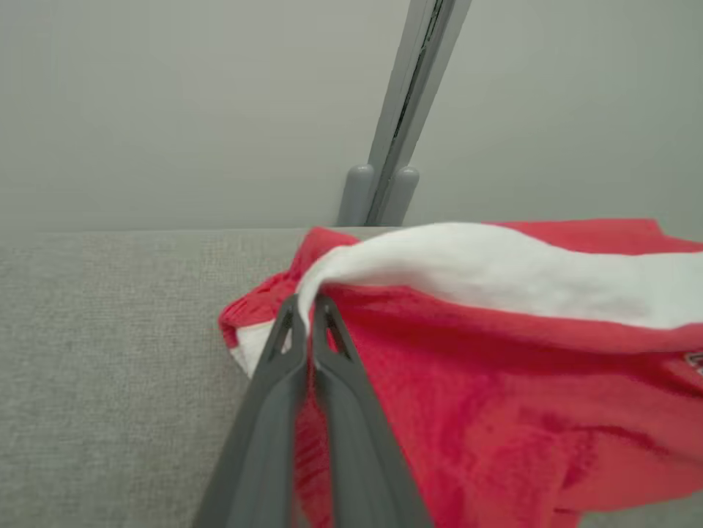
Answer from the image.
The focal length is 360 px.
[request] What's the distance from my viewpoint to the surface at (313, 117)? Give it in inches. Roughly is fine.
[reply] It's roughly 19 in from the lens.
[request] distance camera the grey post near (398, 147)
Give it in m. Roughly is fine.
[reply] That's 0.55 m.
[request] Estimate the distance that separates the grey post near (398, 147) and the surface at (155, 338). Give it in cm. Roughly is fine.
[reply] approx 48 cm
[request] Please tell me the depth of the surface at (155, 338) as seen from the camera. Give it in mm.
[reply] 152 mm, roughly.
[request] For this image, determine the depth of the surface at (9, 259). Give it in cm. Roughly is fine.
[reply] Maybe 17 cm.
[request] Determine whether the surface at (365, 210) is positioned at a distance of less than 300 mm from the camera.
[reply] nope
